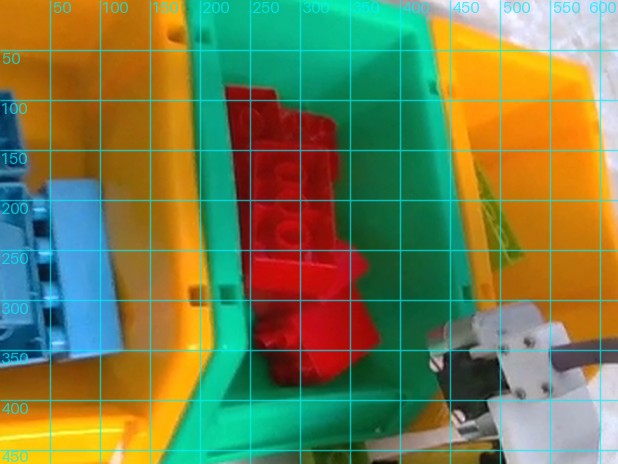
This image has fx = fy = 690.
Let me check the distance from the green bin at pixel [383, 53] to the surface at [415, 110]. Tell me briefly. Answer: ~3.3 centimetres
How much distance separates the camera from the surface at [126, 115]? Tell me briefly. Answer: 24.5 centimetres.
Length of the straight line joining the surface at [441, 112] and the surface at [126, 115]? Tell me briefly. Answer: My estimate is 13.3 centimetres.
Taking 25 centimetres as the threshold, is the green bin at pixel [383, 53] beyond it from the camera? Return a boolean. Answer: true
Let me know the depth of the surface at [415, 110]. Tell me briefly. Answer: About 30.1 centimetres from the camera.
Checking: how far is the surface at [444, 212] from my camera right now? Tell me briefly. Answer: 28.6 centimetres.
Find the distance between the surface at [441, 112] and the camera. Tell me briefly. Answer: About 30.0 centimetres from the camera.
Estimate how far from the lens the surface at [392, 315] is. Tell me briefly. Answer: Estimated at 30.5 centimetres.
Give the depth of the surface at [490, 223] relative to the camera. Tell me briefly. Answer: About 37.3 centimetres from the camera.
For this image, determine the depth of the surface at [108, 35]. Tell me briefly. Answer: 25.9 centimetres or so.
